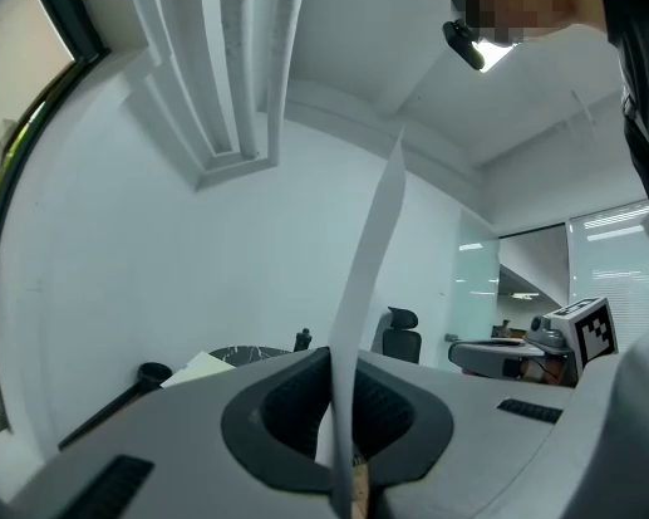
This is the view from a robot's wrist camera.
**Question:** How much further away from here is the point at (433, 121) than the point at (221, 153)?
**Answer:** About 0.62 metres.

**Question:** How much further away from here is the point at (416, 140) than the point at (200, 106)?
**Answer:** About 1.20 metres.

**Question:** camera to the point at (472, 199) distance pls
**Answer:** About 2.26 metres.

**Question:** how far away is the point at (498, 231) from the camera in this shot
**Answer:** About 2.09 metres.

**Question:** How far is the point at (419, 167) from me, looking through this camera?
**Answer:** About 2.10 metres.

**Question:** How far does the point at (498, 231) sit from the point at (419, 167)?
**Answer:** About 1.46 metres.

